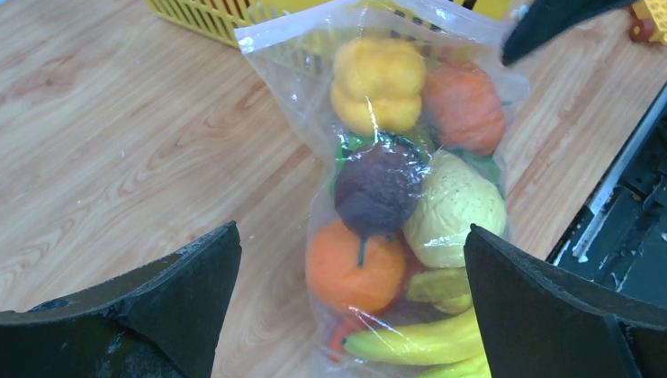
Operator: Which is closer to where the photo was taken from, the point at x=29, y=152 or the point at x=148, y=269? Reply in plain English.
Robot: The point at x=148, y=269 is nearer the lens.
Operator: Give me the range from the camera to the point at x=402, y=152. [inches] Reply in plain English.
Robot: Depth: 10.0 inches.
Operator: How much distance separates the camera from the point at x=359, y=301 (inches)? Reply in plain English.
Robot: Roughly 10.7 inches from the viewpoint.
Operator: Say the depth of the point at x=310, y=191. [inches] Reply in plain English.
Robot: That's 16.3 inches.
